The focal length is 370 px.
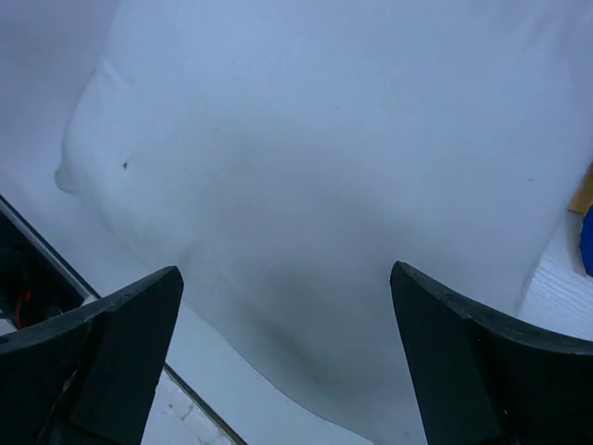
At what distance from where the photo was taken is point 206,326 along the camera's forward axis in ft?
1.12

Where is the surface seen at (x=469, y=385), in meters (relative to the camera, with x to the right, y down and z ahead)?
(0.039, 0.036, 0.082)

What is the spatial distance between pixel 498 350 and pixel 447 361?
2.6 centimetres

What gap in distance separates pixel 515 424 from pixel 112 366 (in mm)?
93

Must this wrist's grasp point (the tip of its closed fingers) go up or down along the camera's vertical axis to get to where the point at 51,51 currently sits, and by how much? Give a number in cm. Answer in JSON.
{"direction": "up", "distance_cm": 23.3}

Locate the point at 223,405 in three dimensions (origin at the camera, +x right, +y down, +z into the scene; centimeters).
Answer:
(-6.8, 16.2, 32.9)

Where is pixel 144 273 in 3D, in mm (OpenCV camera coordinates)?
(-156, 48, 366)

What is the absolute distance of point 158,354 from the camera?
12.5 cm

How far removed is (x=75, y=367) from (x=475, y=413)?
0.290ft

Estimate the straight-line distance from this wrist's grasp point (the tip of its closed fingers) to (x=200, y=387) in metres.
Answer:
0.24

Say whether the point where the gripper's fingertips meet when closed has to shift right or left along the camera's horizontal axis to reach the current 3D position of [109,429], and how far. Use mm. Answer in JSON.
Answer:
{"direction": "left", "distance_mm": 43}

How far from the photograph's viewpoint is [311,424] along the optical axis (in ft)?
0.99

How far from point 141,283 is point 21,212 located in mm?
414

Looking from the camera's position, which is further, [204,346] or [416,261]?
[204,346]

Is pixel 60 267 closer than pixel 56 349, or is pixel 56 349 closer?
pixel 56 349

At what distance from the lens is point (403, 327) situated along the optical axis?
13.4cm

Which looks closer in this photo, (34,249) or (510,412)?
(510,412)

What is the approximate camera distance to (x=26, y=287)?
15.33 inches

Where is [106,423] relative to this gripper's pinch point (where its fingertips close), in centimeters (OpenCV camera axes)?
(-4.4, 3.0, -5.8)

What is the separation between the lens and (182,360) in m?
0.35

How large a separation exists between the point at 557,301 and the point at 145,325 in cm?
26.9

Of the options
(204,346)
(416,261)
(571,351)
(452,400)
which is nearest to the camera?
(571,351)

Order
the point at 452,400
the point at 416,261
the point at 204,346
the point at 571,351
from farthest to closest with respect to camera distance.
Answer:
the point at 204,346, the point at 416,261, the point at 452,400, the point at 571,351

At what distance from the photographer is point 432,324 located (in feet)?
0.34

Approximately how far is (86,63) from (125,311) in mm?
430

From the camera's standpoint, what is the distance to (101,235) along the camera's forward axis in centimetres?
38.8

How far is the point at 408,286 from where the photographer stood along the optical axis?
128 mm
